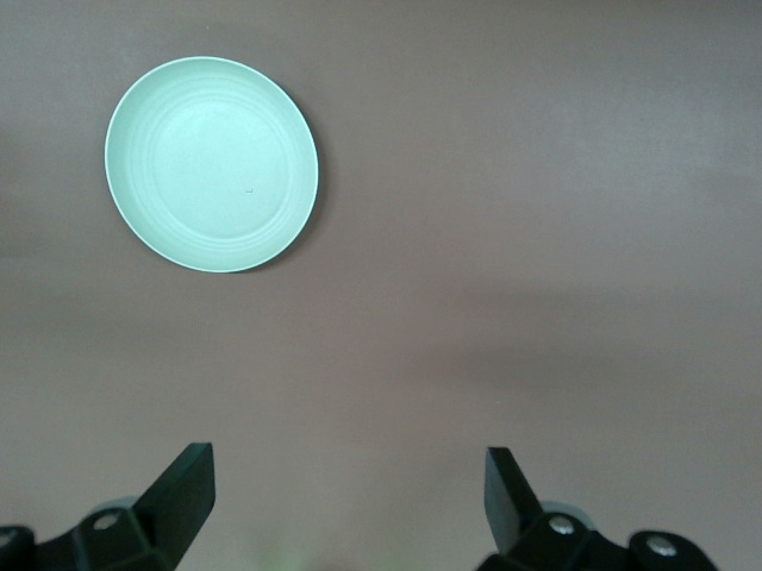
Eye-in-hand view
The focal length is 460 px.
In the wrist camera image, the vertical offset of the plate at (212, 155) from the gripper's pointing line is 16.5 cm up.
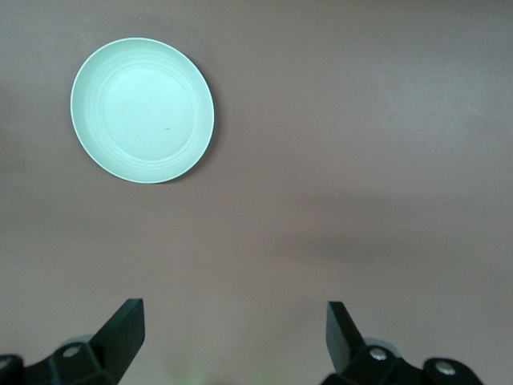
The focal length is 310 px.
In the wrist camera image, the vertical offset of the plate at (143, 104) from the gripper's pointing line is 16.5 cm up.
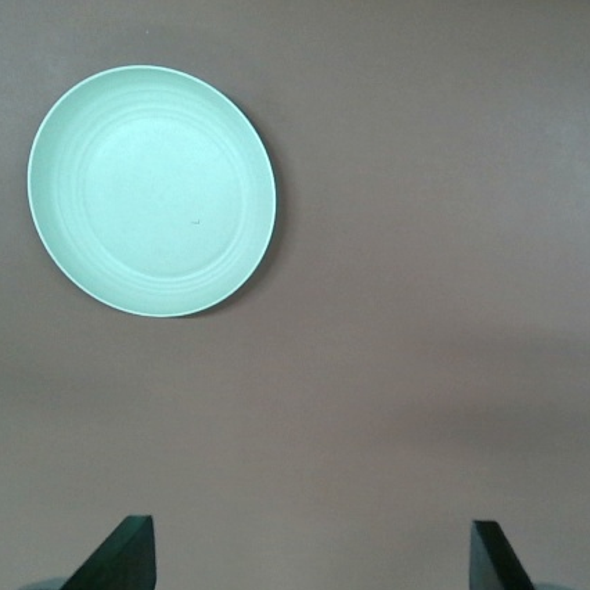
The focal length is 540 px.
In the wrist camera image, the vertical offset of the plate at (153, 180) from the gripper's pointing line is 16.5 cm up.
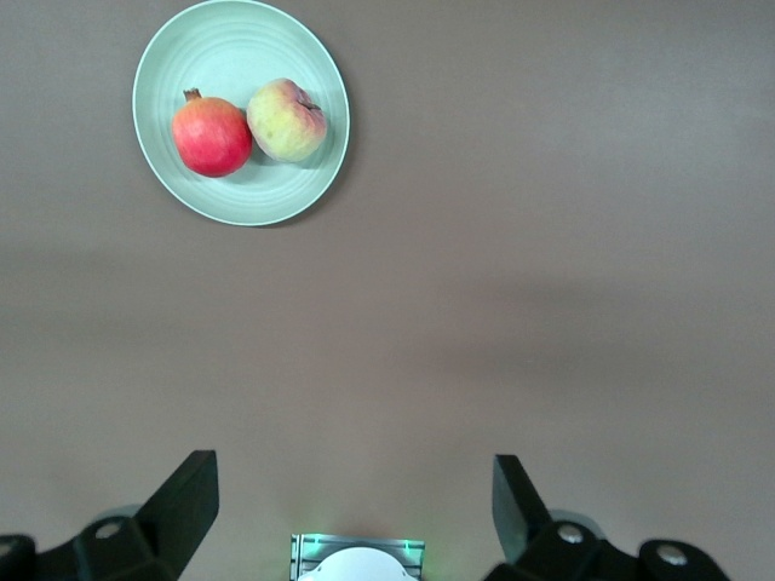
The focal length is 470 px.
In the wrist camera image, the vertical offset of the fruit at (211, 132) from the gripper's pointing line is 17.8 cm up.
